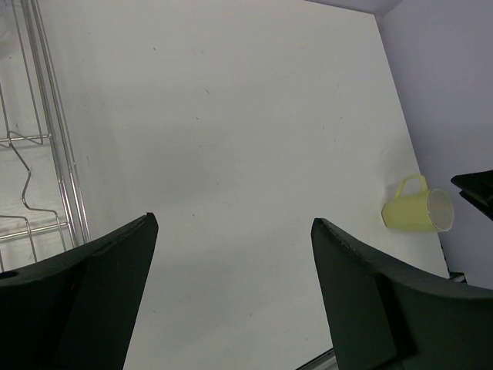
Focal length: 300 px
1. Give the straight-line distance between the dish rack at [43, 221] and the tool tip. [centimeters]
32.4 cm
